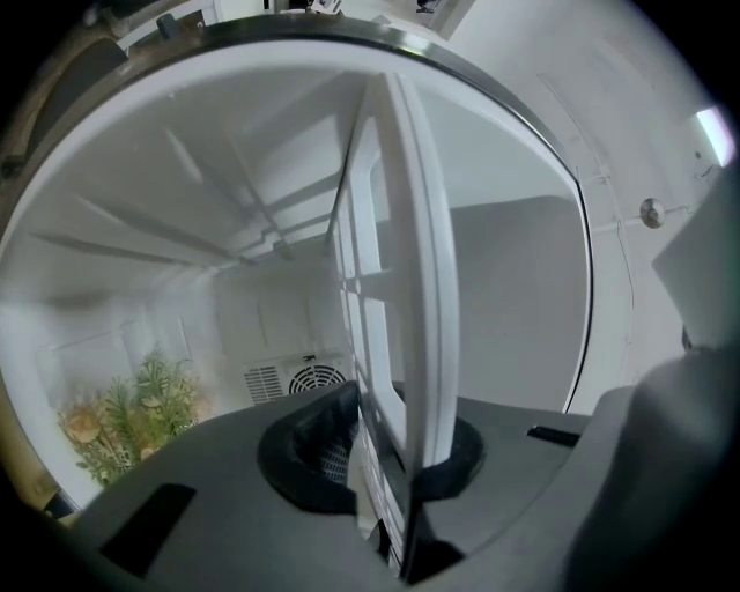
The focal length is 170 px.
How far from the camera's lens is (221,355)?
0.591 feet

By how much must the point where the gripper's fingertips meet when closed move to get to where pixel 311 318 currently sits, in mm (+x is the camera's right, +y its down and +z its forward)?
(-79, -26, 98)

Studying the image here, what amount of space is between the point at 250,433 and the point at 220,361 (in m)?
0.204

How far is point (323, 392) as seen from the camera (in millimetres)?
83

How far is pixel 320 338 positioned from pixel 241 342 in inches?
4.06

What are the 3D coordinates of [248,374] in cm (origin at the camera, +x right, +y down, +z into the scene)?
(-15.7, 10.2, 19.0)

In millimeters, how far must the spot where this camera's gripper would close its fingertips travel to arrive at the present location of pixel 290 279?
156

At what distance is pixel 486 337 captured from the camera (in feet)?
0.760

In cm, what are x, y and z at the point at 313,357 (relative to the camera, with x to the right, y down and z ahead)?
(-7.0, 7.9, 21.0)

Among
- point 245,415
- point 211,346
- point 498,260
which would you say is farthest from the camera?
point 498,260

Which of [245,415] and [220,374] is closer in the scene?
[245,415]

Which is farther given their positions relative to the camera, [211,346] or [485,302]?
[485,302]

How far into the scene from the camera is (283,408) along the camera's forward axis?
0.065 m

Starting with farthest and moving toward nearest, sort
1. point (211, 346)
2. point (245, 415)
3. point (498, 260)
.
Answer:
point (498, 260), point (211, 346), point (245, 415)

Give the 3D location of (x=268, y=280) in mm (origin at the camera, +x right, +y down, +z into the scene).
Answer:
(-121, -19, 194)

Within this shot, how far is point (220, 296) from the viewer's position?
0.591ft

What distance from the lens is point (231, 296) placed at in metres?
0.184

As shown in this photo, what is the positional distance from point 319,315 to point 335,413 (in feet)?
0.471

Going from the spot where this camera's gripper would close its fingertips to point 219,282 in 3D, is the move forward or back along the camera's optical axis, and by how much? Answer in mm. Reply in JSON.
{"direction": "forward", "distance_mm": 70}

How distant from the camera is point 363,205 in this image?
74mm

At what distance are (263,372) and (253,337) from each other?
0.161 ft

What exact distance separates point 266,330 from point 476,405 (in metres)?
0.218

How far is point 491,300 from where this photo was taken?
22.8 centimetres

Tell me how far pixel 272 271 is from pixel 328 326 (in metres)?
0.098

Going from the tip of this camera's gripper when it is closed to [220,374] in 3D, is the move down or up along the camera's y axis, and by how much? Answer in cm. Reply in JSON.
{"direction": "down", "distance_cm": 5.0}

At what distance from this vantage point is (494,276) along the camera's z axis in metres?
0.226

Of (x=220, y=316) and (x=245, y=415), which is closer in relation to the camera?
(x=245, y=415)
